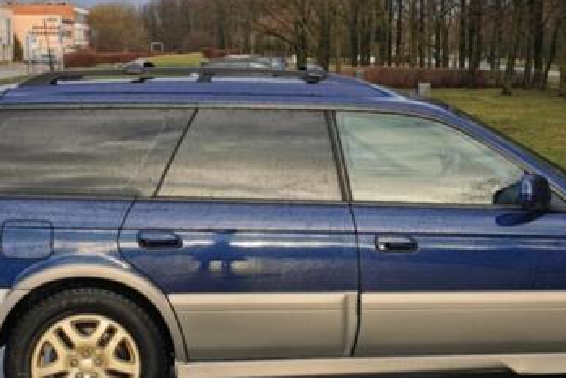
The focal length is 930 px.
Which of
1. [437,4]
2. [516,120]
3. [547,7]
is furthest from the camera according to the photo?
[437,4]

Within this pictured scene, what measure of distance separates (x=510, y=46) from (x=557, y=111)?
13720 mm

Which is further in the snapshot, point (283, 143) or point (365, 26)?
point (365, 26)

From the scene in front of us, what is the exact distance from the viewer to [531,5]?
42.2m

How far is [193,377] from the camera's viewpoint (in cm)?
420

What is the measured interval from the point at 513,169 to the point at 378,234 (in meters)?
0.75

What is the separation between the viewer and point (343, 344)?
13.7ft

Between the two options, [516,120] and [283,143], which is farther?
[516,120]

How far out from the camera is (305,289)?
13.5 ft

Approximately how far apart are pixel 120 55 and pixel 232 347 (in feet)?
213

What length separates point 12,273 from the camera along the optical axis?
4.13 m

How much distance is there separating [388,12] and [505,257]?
4746cm

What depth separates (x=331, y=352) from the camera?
4196 mm

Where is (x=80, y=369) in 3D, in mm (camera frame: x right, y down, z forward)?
(-902, 803, 4208)

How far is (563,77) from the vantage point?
3698 centimetres

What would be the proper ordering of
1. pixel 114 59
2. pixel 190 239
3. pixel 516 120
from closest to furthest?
pixel 190 239 < pixel 516 120 < pixel 114 59

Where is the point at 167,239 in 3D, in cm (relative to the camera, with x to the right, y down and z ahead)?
(-51, 22, 412)

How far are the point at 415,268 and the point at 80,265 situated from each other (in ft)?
4.84

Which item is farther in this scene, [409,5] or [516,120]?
[409,5]

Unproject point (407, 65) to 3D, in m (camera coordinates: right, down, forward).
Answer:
(6.89, -6.80, 50.75)

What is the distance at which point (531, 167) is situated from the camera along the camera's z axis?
4.32 m

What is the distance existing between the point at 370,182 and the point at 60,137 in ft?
4.79

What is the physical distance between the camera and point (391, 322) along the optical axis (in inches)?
163
